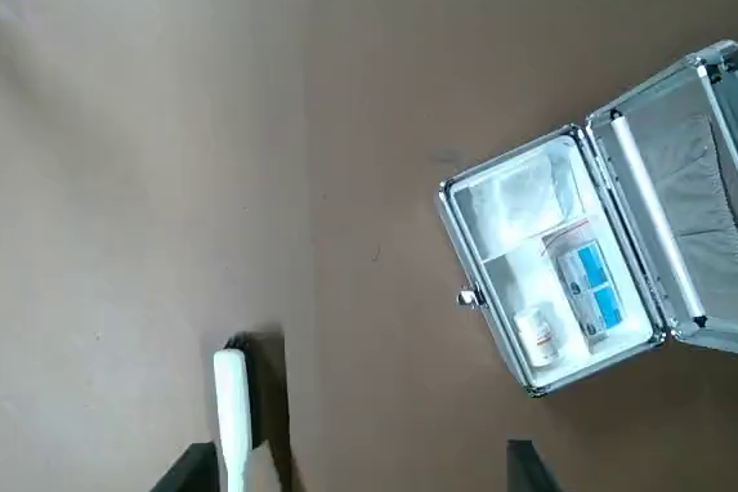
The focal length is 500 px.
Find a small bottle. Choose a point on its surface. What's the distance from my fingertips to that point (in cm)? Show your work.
Where the fingertips would meet: pixel (367, 446), depth ≈ 15.6 cm
Small bottle: pixel (535, 327), depth ≈ 53.2 cm
Ahead = object depth - fingertip depth = 53.2 - 15.6 = 37.6 cm
Right of the fingertips ≈ 15.8 cm
Down from the fingertips ≈ 0.6 cm
Straight-line distance = sqrt(ahead^2 + right^2 + down^2) = sqrt(37.6^2 + 15.8^2 + 0.6^2) = 40.8 cm
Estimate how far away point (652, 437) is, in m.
0.644
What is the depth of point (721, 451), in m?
0.643
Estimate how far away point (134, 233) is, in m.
0.642
